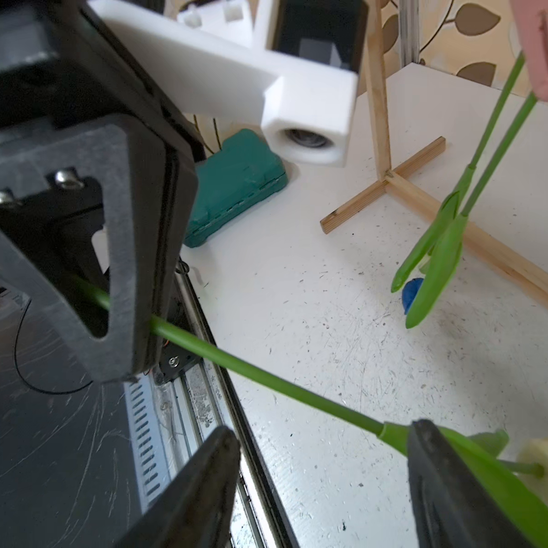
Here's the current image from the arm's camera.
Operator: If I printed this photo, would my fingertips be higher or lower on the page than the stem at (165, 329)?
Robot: Lower.
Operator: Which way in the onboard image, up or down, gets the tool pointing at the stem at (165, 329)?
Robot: Up.
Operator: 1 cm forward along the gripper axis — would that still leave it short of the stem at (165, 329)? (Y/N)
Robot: Y.
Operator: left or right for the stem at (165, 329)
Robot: Left.
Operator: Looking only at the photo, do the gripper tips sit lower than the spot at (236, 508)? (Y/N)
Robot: N.
